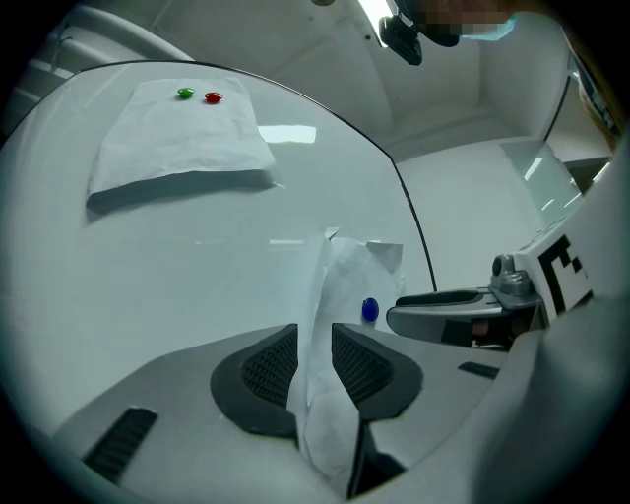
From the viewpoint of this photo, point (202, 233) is 105mm away.
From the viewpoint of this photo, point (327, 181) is 215mm away.
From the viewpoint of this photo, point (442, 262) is 955mm away.
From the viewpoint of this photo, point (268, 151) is 161mm away.
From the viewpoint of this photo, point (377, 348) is 61mm away.
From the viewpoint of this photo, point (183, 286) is 87mm away.
